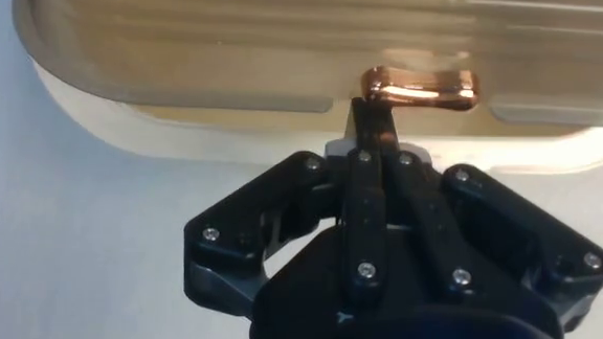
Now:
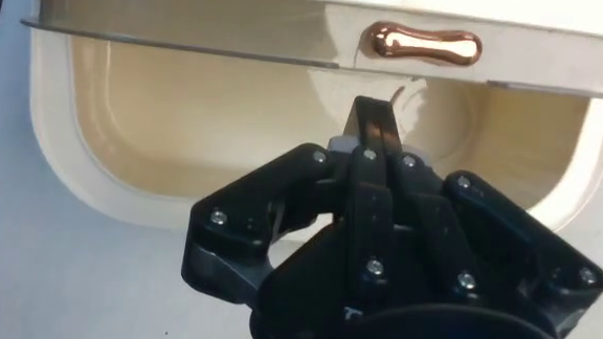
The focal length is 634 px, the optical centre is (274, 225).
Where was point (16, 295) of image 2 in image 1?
[41, 241]
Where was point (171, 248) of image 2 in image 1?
[198, 188]
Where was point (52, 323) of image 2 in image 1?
[80, 270]
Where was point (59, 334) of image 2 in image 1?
[87, 280]
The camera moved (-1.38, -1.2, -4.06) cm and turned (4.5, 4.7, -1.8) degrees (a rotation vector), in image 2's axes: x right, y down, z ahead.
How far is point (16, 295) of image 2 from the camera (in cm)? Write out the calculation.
Match in image 1: (41, 241)
Lens distortion: small
Corrected for the turn = (41, 241) rotated by (-4.5, -4.7, 1.8) degrees = (-23, 284)
Disparity in x = -23 − 16 = -39 px
Pixels from centre = -23 − 274 = -297 px
Depth = (focal length × move right − pixels from centre × move ahead) / disparity = (634 × (-1.38) − (-297) × (-4.06)) / (-39) = (-874.92 − 1205.82) / (-39) = -2080.74 / (-39) = 53.4 cm
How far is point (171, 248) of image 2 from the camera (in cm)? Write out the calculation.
Match in image 1: (198, 188)
Lens distortion: small
Corrected for the turn = (198, 188) rotated by (-4.5, -4.7, 1.8) degrees = (145, 234)
Disparity in x = 145 − 171 = -26 px
Pixels from centre = 145 − 274 = -129 px
Depth = (focal length × move right − pixels from centre × move ahead) / disparity = (634 × (-1.38) − (-129) × (-4.06)) / (-26) = (-874.92 − 523.74) / (-26) = -1398.66 / (-26) = 53.8 cm
